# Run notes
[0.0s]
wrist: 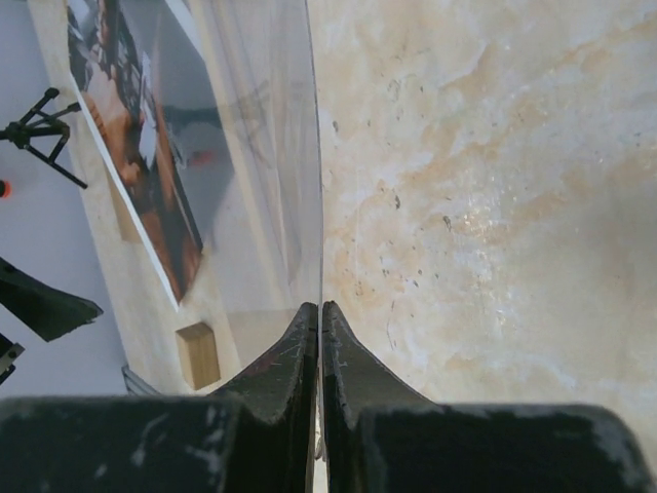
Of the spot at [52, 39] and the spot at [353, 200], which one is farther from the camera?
The spot at [52, 39]
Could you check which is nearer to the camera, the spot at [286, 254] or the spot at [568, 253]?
The spot at [568, 253]
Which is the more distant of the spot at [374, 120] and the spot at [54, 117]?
The spot at [54, 117]
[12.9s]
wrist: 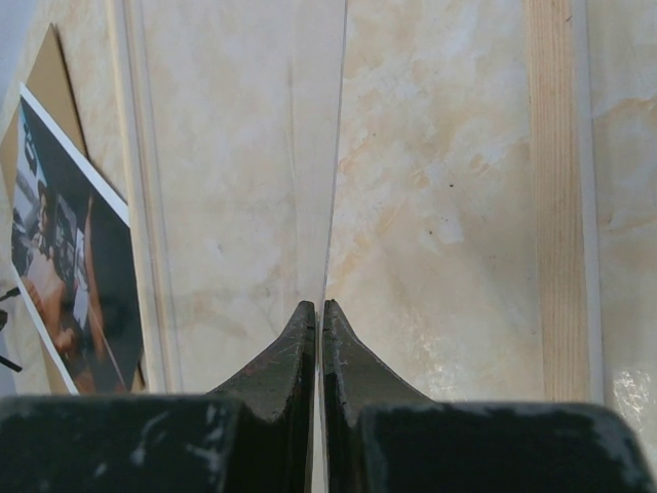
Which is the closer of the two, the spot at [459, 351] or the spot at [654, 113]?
The spot at [654, 113]
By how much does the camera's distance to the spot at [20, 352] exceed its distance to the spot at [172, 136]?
About 394 millimetres
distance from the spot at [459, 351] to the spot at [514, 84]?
About 115 millimetres
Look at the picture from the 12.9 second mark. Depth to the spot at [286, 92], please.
About 258 millimetres
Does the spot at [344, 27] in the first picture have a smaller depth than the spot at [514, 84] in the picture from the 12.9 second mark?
No
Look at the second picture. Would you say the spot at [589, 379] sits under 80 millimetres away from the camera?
No
